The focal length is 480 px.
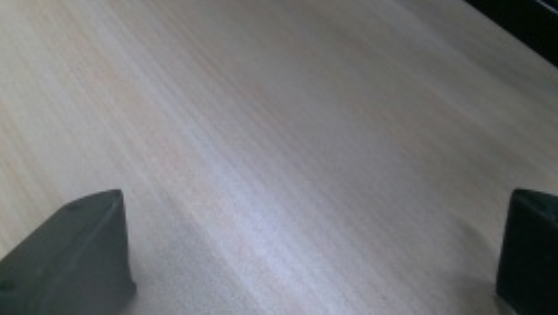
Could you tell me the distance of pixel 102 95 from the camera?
0.422 ft

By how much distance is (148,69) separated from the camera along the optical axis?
0.438 ft

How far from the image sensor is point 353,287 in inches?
3.96

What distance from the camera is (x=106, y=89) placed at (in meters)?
0.130

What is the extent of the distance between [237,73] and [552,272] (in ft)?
0.291

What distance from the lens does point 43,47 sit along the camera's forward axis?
13.8 centimetres

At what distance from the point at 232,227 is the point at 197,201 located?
11 millimetres

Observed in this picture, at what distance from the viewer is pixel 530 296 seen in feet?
0.265

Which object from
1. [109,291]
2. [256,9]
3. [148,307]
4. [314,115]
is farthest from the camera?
[256,9]

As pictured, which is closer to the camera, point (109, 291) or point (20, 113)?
point (109, 291)

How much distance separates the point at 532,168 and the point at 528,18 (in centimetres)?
4.4

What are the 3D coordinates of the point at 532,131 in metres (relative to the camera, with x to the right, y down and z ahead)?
(0.063, -0.006, 0.121)

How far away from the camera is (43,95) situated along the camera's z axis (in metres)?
0.129

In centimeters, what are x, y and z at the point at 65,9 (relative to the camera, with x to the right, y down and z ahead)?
(-6.5, -4.5, 14.7)

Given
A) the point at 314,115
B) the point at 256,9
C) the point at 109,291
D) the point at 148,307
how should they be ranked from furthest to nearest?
the point at 256,9
the point at 314,115
the point at 148,307
the point at 109,291

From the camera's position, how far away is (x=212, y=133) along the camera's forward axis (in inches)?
4.79

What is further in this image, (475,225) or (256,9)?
(256,9)

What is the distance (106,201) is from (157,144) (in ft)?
0.134

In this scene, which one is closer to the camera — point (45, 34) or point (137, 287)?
point (137, 287)

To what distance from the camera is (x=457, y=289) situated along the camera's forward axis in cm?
10.0

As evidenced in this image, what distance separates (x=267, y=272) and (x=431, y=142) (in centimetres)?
5.2

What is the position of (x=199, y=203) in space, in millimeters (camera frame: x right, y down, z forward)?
(-19, 11, 111)
